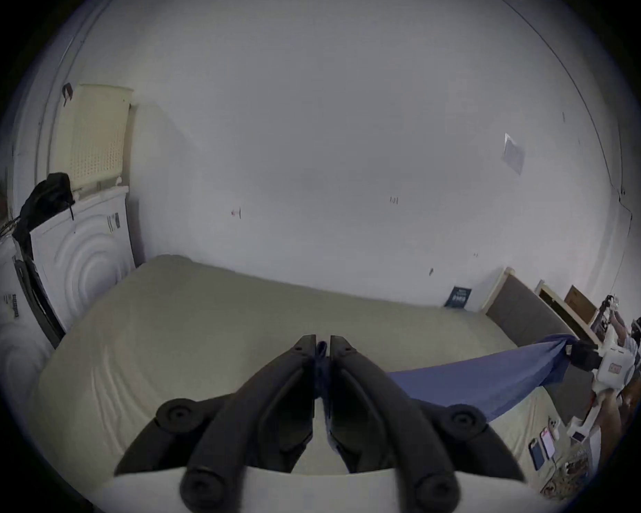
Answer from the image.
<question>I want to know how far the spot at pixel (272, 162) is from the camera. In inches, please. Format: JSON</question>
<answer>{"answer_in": 26.7}</answer>
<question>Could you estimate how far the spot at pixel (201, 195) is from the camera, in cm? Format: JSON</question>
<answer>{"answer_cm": 72.1}</answer>
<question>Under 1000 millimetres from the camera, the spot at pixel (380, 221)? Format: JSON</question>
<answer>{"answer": true}</answer>
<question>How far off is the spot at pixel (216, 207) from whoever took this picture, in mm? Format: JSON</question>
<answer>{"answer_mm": 748}</answer>
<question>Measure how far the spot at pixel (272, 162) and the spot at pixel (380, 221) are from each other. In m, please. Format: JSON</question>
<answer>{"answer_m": 0.493}</answer>
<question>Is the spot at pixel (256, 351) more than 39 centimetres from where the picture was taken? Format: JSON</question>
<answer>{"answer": true}</answer>
